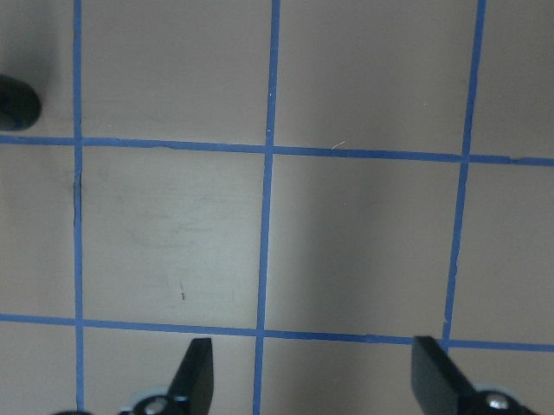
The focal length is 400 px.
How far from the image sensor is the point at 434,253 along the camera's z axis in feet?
1.66

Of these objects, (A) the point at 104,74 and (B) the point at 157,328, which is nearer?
(A) the point at 104,74

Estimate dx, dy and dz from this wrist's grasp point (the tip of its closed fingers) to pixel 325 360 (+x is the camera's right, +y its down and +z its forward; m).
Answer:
(0.046, 0.143, 0.365)

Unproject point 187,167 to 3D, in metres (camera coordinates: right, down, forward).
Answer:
(-0.117, -0.050, 0.502)

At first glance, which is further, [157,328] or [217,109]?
[157,328]

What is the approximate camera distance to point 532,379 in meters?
0.52

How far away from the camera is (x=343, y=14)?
1.560ft

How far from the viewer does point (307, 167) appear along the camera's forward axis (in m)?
0.50

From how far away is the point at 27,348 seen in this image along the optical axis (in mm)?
536

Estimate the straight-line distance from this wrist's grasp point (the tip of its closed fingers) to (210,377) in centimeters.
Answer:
4.0

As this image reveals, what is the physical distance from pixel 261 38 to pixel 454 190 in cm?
30.0

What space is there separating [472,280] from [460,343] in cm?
8.5

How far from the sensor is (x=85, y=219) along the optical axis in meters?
0.51

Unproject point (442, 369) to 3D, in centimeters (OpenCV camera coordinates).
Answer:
(5.0, 5.0, 12.3)

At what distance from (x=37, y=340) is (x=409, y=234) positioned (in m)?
0.51

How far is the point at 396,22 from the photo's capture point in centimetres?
47.5

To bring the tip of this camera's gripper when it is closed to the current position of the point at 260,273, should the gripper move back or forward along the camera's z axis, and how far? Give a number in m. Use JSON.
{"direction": "forward", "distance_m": 0.355}

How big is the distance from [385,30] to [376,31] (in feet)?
0.03

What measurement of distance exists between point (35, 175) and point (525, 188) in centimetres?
61.5

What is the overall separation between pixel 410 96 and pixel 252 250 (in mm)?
272

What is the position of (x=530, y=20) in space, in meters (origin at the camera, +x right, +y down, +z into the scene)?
(0.294, -0.221, 0.470)

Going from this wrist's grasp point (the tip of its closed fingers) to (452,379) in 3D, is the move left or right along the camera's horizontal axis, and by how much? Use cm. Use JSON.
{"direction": "right", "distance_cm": 3.9}

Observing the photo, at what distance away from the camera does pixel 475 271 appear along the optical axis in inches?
19.93

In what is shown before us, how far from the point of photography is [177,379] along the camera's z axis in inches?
4.75
